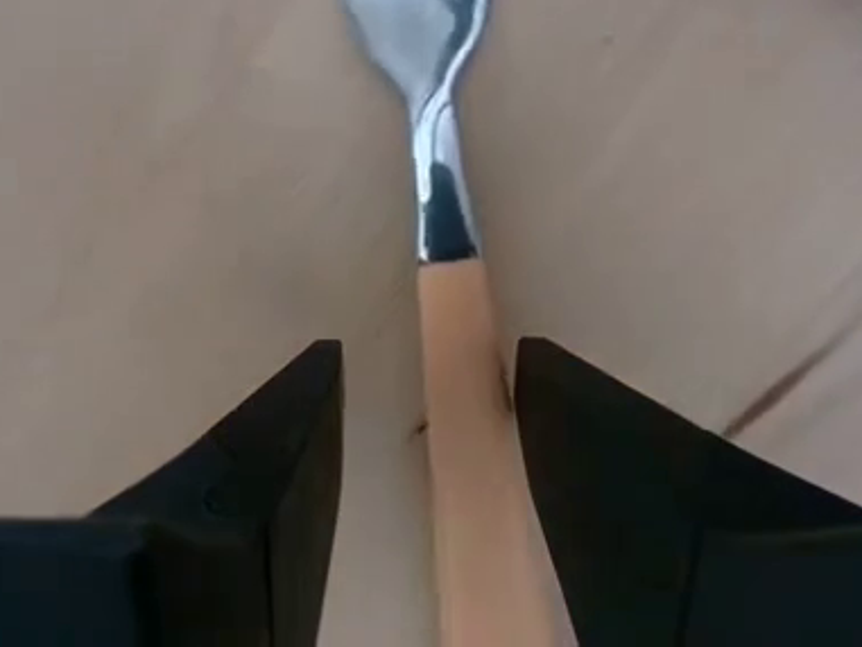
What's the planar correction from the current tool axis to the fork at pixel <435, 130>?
0.1 in right, 1.3 in up
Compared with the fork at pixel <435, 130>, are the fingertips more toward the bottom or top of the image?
bottom
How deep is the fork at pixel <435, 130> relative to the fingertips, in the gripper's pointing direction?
0.7 in
